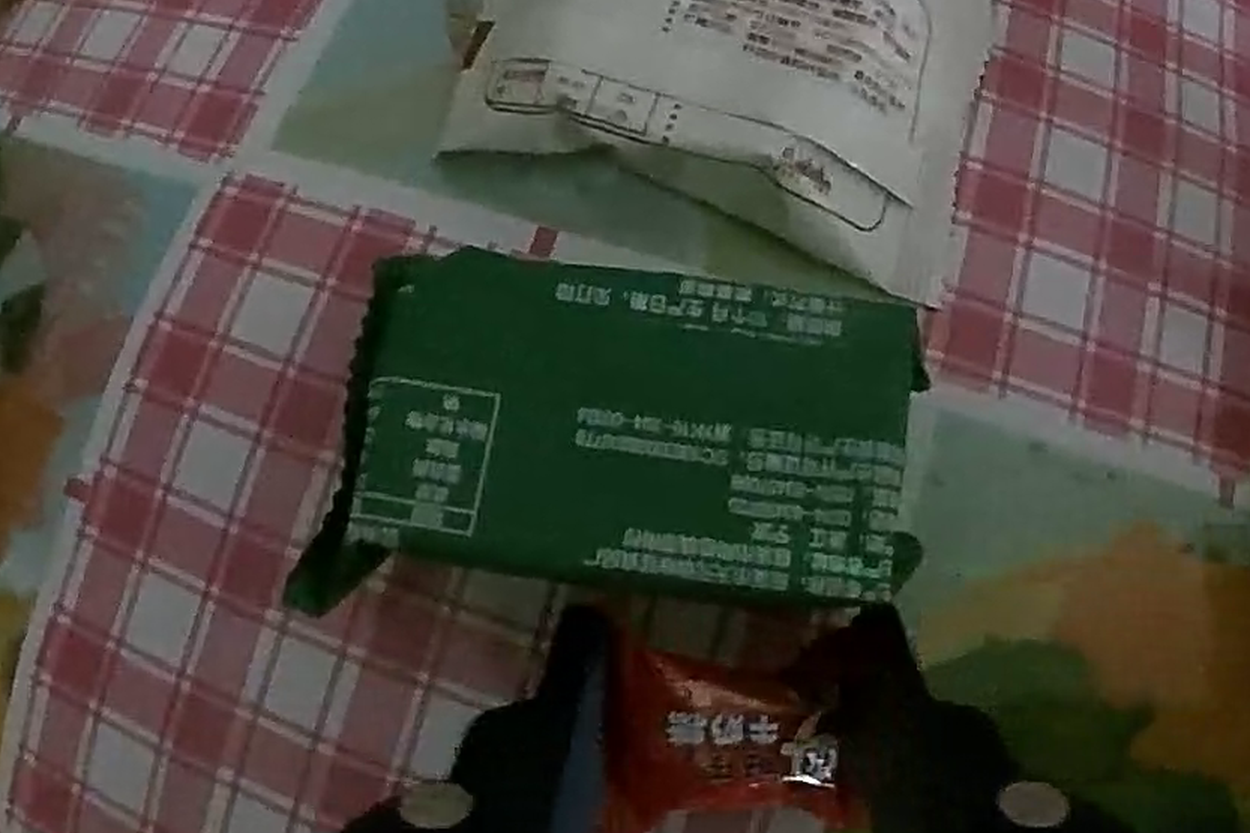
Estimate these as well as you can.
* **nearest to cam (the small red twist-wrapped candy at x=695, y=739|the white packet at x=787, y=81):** the small red twist-wrapped candy
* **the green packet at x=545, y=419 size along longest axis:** 72mm
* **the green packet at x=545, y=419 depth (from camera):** 112mm
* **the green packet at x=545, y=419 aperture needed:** 41mm
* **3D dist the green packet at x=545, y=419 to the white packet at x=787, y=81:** 65mm
